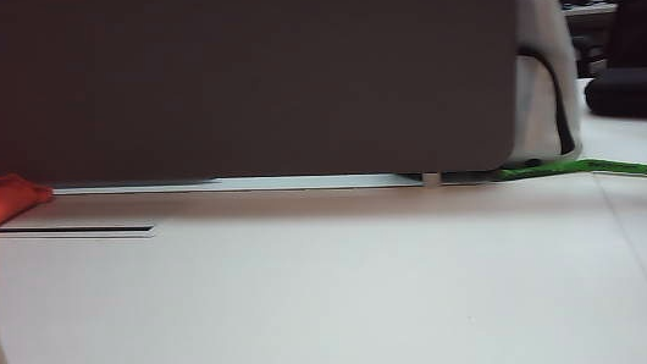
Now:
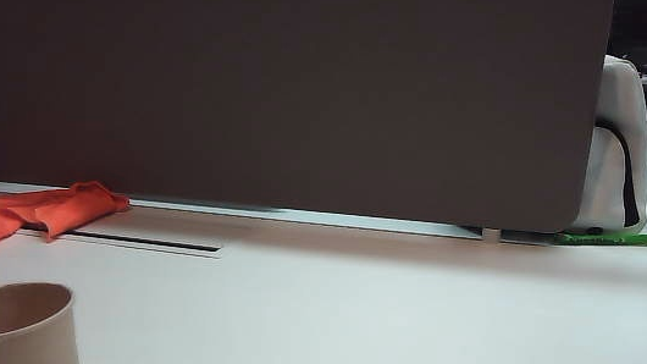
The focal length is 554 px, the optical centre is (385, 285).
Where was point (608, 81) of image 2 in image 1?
[527, 7]
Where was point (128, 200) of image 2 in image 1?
[51, 190]
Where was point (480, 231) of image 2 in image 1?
[420, 177]
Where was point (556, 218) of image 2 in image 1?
[491, 151]
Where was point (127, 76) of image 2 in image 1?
[26, 56]
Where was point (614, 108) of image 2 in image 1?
[536, 34]
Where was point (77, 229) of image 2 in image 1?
[0, 225]
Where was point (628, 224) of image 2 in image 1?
[564, 151]
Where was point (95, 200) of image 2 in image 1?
[15, 194]
